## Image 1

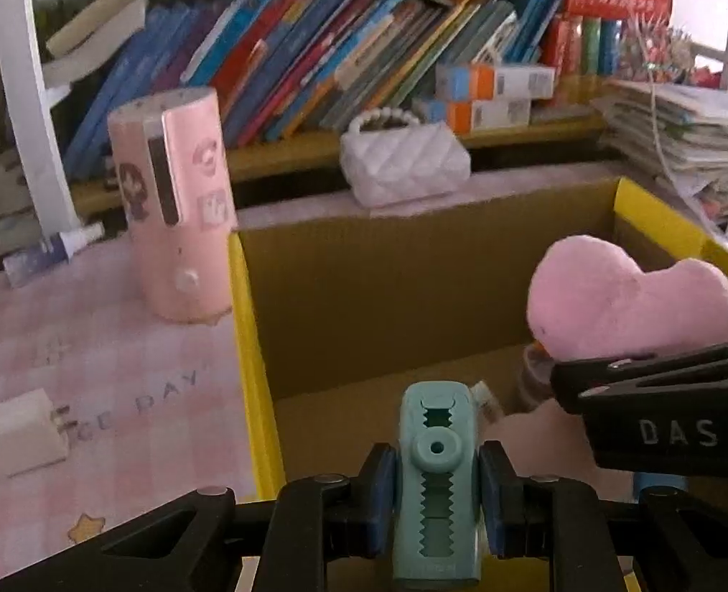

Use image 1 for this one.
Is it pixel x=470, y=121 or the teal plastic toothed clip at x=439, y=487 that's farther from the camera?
Pixel x=470, y=121, by depth.

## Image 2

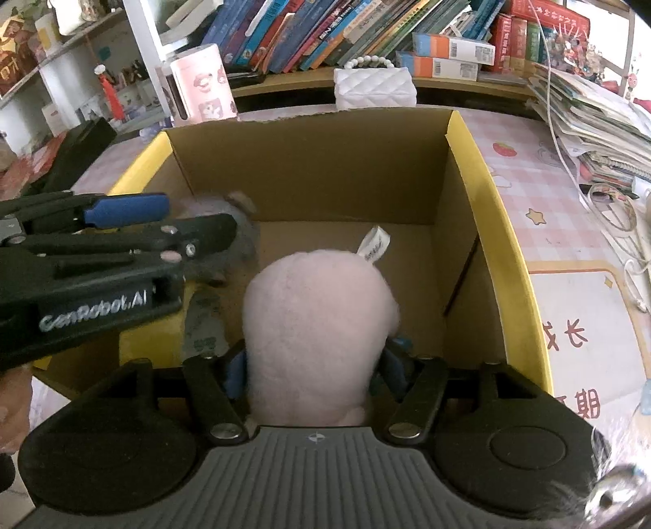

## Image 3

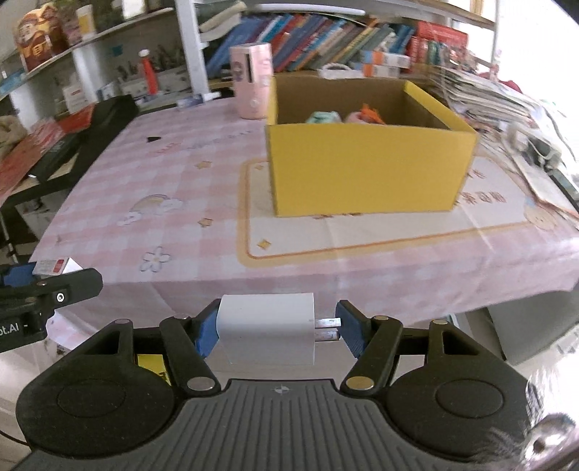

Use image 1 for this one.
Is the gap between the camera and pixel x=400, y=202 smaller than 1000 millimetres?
Yes

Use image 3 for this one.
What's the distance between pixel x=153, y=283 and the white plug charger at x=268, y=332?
About 203 millimetres.

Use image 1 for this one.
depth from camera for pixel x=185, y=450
That's 297 millimetres.

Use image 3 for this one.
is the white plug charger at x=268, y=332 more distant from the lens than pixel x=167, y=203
No

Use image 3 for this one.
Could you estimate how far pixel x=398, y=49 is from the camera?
Approximately 621 millimetres.

